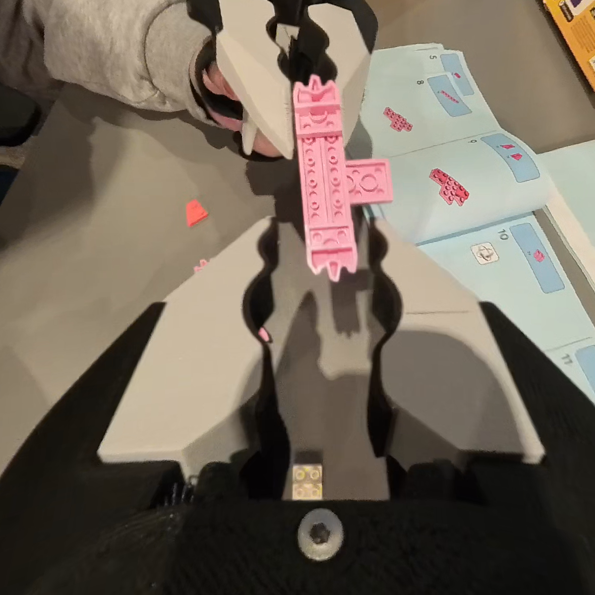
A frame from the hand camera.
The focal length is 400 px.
Please report the distance between the lens and the surface at (x=239, y=20). No need to be exact. 0.16 metres or so.
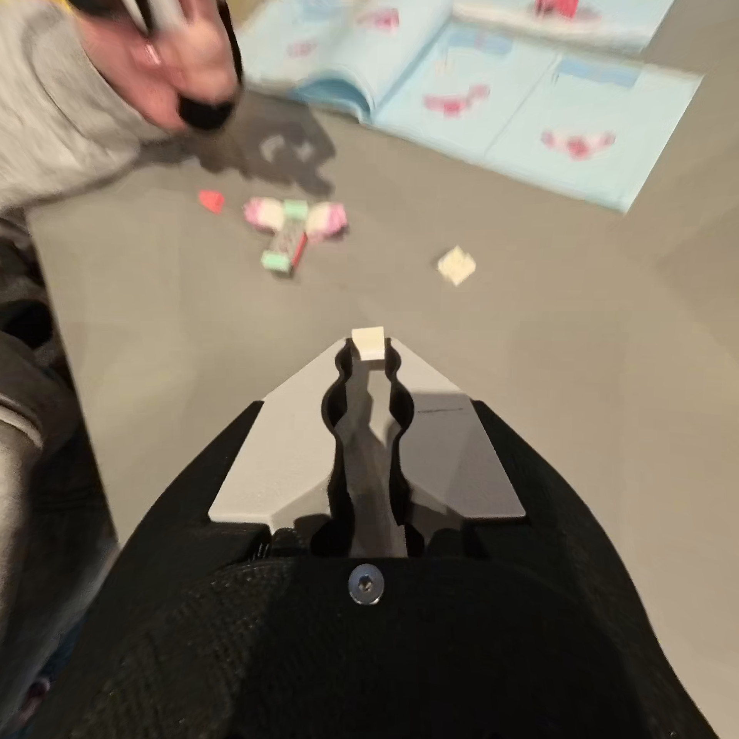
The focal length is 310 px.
Please report the distance between the lens and the cream tile seen at (x=455, y=265). No need to be exact. 0.19 metres or so.
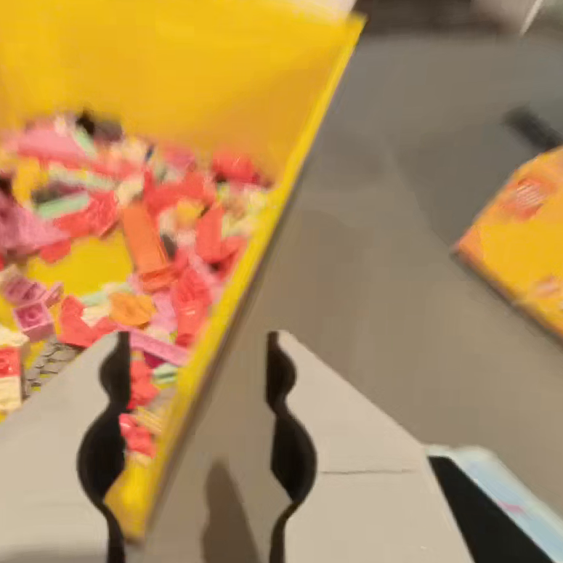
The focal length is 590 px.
Please report the distance between the lens and the matte grey table seen at (x=394, y=298). No need to be exact. 0.37 metres or so.
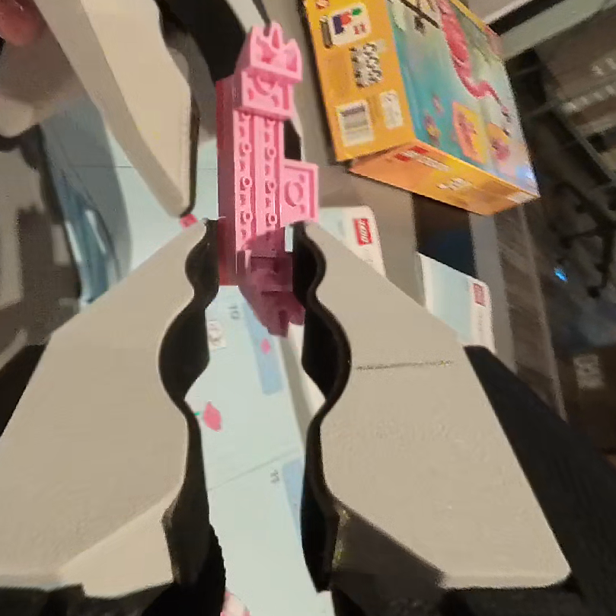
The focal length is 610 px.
Please report the distance between the lens and the surface at (x=398, y=495). No need to be exact. 0.07 metres or so.
